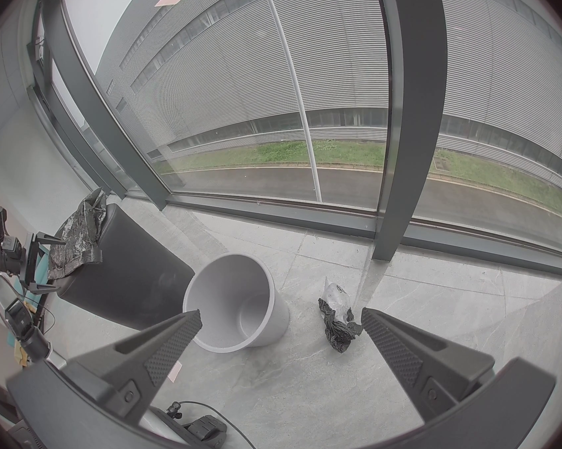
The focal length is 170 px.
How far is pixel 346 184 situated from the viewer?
1.759 feet

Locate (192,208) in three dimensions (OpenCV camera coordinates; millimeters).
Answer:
(-567, -102, 1029)

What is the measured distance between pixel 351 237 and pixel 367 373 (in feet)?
1.407

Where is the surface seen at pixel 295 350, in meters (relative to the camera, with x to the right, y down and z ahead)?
(0.041, 0.354, 0.420)

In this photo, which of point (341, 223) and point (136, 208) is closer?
point (341, 223)

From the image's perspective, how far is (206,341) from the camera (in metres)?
0.299

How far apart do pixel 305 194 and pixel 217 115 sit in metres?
0.428

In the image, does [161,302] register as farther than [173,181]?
No

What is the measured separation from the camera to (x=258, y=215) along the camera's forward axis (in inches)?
30.17

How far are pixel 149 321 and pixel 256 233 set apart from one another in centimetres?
52.0

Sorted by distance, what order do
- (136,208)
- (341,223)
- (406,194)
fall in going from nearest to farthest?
(406,194), (341,223), (136,208)

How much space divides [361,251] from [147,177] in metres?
1.396

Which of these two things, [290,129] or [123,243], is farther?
[290,129]

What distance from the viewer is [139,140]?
2.645 feet

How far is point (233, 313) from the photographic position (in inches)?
19.73

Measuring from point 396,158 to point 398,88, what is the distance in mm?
125

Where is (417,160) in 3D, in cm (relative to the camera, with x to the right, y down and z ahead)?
(24.1, -11.4, 24.4)

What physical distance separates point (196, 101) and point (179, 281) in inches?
24.20

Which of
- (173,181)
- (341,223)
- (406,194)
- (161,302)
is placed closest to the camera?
(406,194)

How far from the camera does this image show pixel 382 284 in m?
0.455

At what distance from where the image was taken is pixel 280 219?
0.714 m

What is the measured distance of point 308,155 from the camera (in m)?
0.508

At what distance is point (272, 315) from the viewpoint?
296mm
